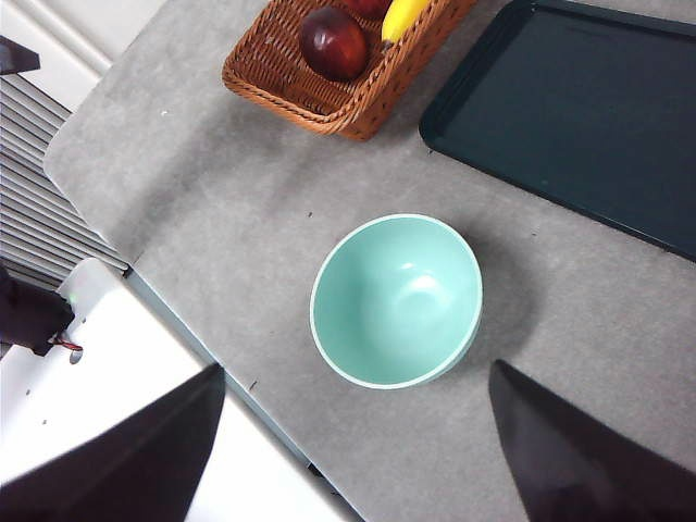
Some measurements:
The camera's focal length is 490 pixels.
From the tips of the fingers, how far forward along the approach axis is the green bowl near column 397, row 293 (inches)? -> 9.2 inches
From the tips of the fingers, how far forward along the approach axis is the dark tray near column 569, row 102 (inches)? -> 11.3 inches
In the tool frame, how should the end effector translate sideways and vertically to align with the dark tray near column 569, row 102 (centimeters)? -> right by 16.1 centimeters / up by 4.8 centimeters
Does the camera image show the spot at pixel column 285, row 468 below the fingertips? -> yes
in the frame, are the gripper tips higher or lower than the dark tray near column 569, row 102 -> lower
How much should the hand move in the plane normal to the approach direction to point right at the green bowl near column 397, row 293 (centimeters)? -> right by 3.1 centimeters / down by 8.7 centimeters
